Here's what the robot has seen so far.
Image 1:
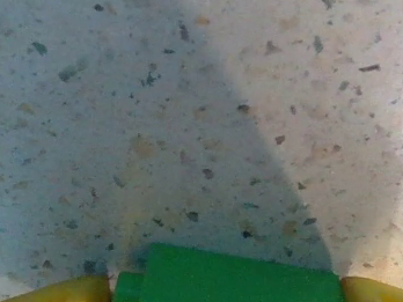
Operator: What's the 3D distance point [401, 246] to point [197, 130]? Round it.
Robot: About 5 centimetres
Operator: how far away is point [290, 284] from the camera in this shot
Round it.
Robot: About 8 centimetres
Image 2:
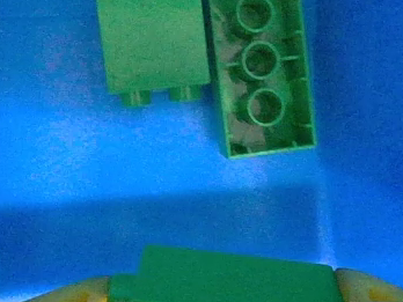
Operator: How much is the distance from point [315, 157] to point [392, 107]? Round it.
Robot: About 5 centimetres
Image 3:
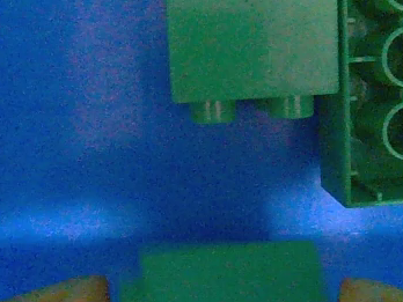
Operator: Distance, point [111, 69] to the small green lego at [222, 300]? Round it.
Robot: About 6 centimetres
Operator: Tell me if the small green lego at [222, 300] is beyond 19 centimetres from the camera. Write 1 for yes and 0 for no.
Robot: 0
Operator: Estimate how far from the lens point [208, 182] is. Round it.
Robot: About 12 centimetres
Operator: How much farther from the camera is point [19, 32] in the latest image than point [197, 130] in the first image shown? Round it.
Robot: 3 centimetres
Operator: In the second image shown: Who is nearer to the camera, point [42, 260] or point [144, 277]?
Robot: Point [144, 277]
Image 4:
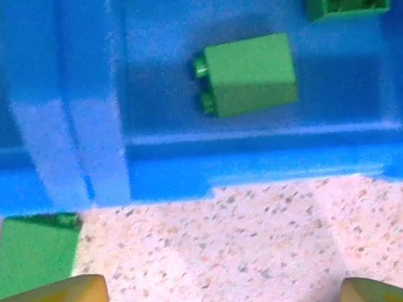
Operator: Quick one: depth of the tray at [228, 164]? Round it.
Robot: About 16 centimetres
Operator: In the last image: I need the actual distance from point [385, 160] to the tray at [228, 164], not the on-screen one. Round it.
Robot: About 6 centimetres
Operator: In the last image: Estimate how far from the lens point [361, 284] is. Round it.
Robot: About 8 centimetres
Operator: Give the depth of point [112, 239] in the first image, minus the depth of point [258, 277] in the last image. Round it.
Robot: -14 centimetres
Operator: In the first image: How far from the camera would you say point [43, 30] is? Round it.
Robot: About 7 centimetres
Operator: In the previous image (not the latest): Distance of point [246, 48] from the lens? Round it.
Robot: About 8 centimetres
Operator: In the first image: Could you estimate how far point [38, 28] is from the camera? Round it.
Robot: About 7 centimetres
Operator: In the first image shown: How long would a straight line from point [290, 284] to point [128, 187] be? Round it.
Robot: About 3 centimetres
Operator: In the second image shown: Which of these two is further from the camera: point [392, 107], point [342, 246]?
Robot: Point [342, 246]
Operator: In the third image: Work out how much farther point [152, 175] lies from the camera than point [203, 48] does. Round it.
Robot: About 4 centimetres
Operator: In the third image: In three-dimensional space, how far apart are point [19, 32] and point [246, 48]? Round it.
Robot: About 6 centimetres
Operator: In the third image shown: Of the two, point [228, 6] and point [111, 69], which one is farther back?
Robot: Point [111, 69]
